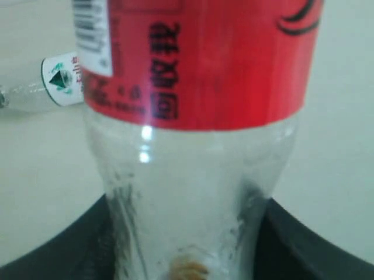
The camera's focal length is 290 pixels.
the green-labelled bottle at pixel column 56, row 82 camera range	0.33 metres
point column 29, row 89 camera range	0.36 metres
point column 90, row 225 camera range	0.08 metres
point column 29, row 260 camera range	0.07 metres
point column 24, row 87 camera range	0.37 metres
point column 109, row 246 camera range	0.09 metres
